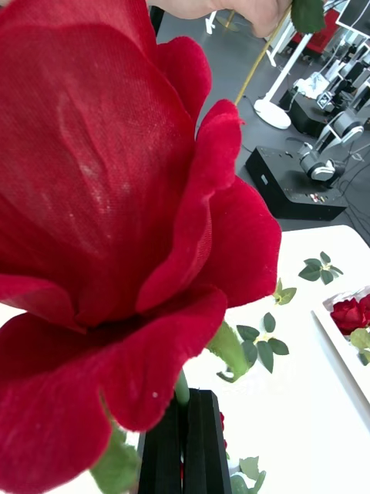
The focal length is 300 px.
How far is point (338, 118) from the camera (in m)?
2.006
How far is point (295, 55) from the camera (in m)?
3.375
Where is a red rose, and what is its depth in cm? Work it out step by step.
Position in the image: (347, 316)
Edge pixels: (342, 302), (354, 329)
Apparent size = √((354 − 342)² + (329 − 302)²) = 30 px
True size ≈ 6.2 cm
Depth = focal length × true size ÷ apparent size = 300 × 6.2 ÷ 30 = 62.0 cm
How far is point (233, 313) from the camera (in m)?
0.598
